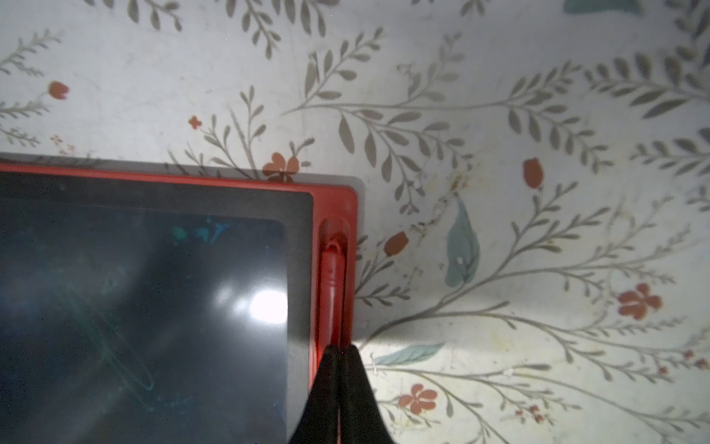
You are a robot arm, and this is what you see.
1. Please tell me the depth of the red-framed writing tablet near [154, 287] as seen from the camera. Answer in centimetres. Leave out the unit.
9.8
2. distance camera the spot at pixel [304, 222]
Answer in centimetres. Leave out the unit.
8.9
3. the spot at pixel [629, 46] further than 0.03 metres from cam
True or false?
true
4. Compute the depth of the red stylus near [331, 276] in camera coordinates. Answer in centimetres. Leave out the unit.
9.1
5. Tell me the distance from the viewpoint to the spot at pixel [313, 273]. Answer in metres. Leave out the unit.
0.094
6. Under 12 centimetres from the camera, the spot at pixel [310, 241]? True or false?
true
